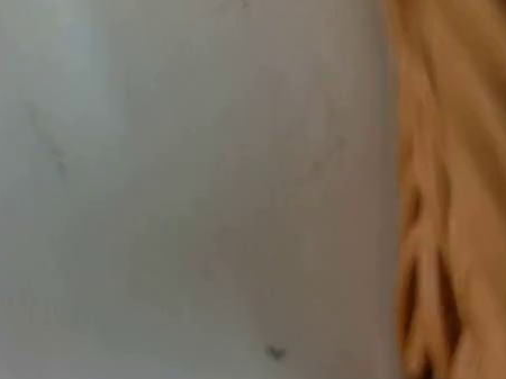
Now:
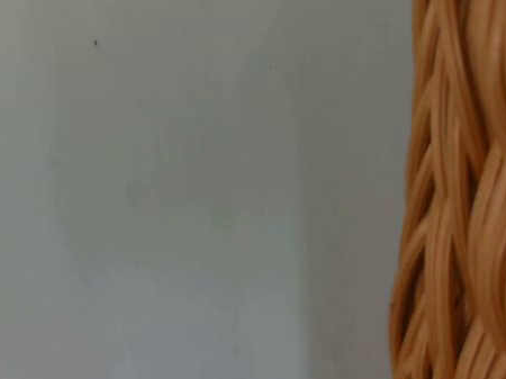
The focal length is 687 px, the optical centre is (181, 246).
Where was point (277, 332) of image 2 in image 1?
out of view
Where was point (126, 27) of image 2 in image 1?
out of view
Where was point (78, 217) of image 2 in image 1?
out of view
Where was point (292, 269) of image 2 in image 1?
out of view
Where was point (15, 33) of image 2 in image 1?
out of view
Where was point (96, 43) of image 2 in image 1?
out of view
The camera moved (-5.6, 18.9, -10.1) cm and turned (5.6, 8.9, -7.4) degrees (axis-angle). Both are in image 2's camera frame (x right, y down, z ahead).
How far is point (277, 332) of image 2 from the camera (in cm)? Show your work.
Same point in image 1: out of view, so can't triangulate
Depth ~ 24.0 cm
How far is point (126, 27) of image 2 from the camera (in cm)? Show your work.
Same point in image 1: out of view, so can't triangulate
Depth ~ 20.8 cm
